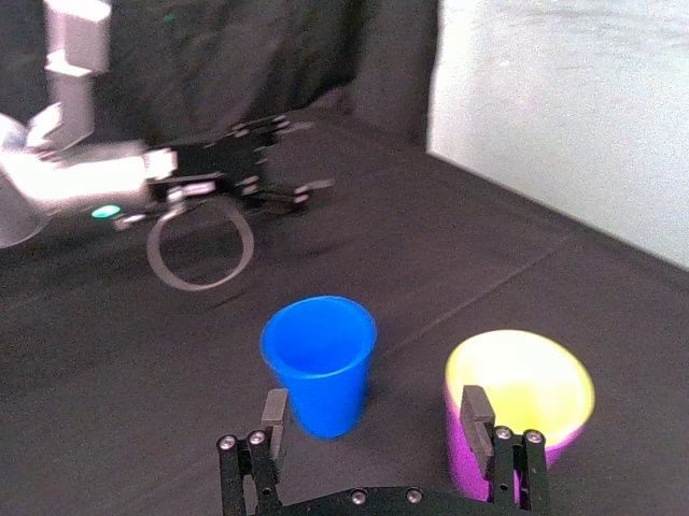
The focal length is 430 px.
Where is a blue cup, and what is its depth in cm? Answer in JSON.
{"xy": [317, 343], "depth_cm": 29.8}
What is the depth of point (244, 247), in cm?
46.5
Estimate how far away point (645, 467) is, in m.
0.262
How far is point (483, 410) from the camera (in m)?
0.161
